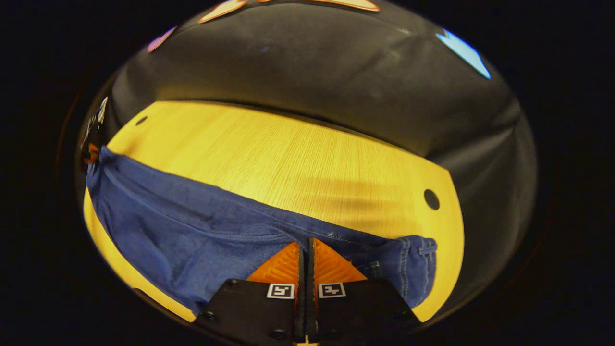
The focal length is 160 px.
**Question:** How far do you reckon the black cloth wall at [312, 62] is from the spot at pixel [274, 277]? (Unit: inches) No need to be exact.
**Answer:** 12 inches

**Question:** I need to know if the jeans at [192, 230] is closer than 2 inches to the camera. Reply YES or NO.
**Answer:** NO.

